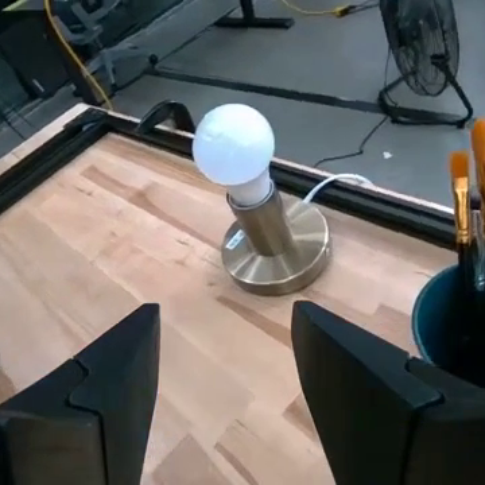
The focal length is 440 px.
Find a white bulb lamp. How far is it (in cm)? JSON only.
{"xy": [278, 240], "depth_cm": 36.4}
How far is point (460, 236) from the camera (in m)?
0.204
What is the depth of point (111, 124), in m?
0.696
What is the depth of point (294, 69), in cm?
239.5
